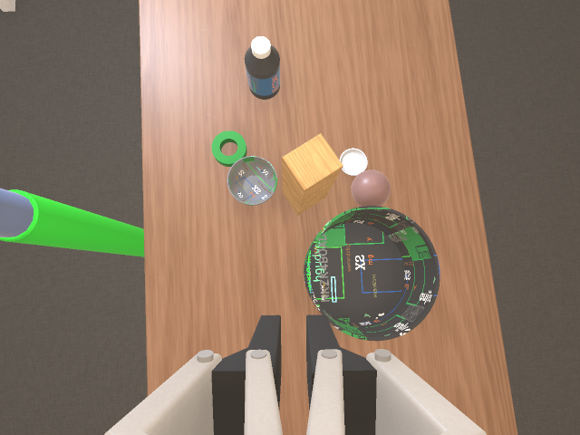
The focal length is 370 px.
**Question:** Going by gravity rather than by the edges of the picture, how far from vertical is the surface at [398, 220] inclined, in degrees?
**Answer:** 1 deg

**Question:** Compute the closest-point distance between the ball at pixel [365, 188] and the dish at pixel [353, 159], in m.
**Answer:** 0.010 m

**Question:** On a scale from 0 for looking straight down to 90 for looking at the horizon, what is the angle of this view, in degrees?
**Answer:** 9 deg

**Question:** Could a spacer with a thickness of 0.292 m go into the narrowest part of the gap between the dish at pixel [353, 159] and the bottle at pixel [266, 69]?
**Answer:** nope

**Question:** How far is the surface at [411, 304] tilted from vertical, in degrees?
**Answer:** 1 deg

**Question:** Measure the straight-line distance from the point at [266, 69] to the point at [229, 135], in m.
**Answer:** 0.132 m

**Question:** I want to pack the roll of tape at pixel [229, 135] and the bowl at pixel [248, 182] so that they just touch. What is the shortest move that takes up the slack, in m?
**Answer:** 0.011 m

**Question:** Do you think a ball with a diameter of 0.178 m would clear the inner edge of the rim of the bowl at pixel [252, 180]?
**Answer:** nope

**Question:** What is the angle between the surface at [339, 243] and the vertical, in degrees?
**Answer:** 90 deg

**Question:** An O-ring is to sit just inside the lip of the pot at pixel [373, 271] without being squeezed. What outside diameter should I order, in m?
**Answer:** 0.178 m

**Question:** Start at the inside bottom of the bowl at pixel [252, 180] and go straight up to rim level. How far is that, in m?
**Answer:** 0.041 m

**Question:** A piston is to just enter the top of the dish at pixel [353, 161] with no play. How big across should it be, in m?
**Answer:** 0.047 m

